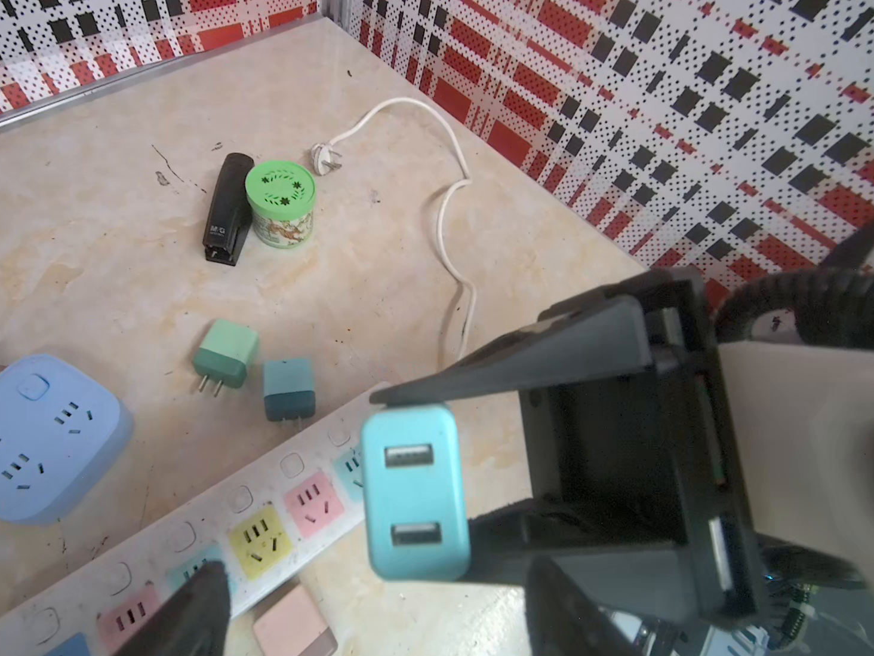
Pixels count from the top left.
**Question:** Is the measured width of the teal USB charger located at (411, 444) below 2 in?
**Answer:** yes

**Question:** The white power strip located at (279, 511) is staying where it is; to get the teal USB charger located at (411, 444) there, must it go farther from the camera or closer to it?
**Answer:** farther

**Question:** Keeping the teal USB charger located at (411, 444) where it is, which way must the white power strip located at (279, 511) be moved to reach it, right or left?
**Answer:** right

